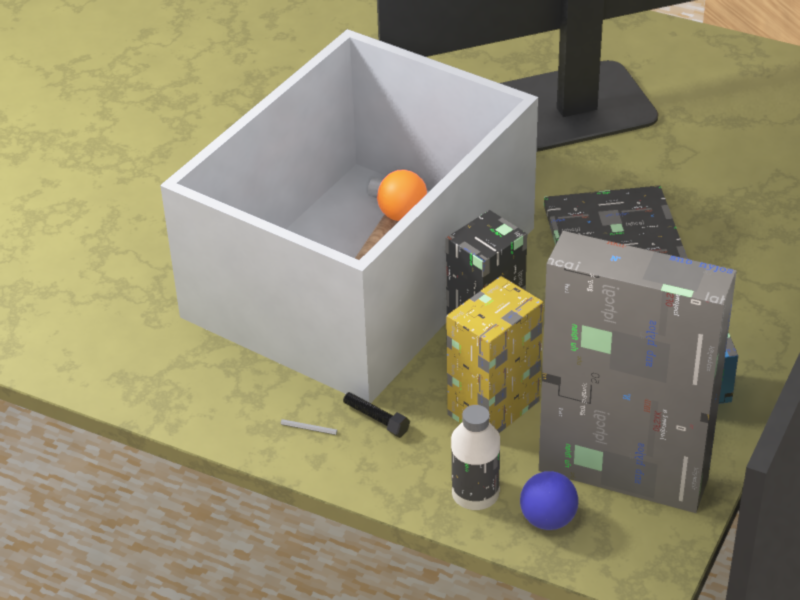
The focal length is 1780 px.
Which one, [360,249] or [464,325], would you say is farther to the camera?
[360,249]

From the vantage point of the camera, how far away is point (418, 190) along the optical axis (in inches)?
93.63

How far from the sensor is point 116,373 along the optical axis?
224.9 centimetres

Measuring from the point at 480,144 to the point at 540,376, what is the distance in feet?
0.988

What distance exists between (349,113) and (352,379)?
46.4 centimetres

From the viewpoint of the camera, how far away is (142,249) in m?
2.428

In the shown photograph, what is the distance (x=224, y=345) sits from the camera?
7.488 ft

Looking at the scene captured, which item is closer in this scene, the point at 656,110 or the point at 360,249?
the point at 360,249

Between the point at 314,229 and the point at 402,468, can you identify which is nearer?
the point at 402,468

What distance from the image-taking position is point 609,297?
1.886m

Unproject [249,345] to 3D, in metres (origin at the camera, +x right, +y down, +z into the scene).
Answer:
(-0.192, 0.058, 2.270)

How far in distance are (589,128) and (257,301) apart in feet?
2.116

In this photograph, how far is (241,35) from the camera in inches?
110.56

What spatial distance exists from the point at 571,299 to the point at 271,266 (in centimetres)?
41.5

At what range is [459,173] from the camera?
85.78 inches

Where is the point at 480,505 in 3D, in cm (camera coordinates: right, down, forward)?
(9.3, 23.8, 206.1)

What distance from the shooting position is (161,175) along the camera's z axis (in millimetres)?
2548
